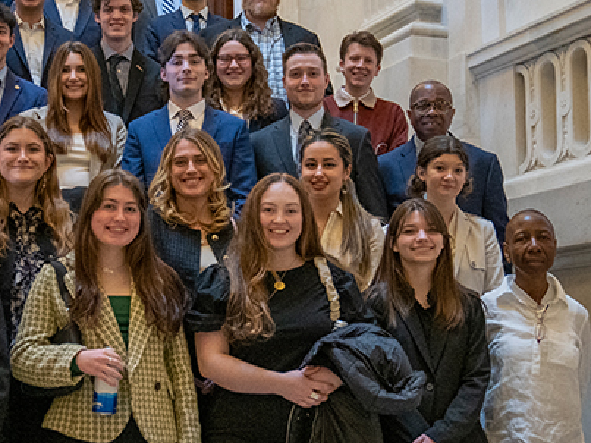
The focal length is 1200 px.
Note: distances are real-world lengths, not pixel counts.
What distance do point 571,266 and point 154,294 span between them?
272 cm

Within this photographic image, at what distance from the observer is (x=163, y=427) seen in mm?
3545

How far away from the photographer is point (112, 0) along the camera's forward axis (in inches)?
220

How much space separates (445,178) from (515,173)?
1.84m

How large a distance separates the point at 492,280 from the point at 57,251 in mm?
1762

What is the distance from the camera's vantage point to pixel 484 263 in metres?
4.78

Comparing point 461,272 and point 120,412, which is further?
point 461,272

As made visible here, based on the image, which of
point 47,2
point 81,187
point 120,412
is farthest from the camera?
point 47,2

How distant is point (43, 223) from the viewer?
13.3 ft

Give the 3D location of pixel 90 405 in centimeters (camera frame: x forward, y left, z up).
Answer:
(352, 61, -55)

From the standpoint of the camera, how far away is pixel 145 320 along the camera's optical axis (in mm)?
3652

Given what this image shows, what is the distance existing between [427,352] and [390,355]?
0.37m

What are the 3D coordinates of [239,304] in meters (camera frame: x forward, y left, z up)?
(3.66, 0.17, -0.25)

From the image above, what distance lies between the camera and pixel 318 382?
3571 millimetres

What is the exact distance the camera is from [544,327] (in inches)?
173

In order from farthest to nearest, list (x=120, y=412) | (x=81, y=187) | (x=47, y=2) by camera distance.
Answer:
(x=47, y=2) → (x=81, y=187) → (x=120, y=412)

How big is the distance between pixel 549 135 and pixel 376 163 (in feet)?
5.05

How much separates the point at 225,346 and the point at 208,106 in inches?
58.8

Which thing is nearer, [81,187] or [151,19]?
[81,187]

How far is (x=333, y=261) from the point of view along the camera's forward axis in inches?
158

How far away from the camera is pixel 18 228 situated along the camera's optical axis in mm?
4002

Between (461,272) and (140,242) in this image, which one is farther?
(461,272)

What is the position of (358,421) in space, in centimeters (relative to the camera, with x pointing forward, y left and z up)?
(362, -19, -60)
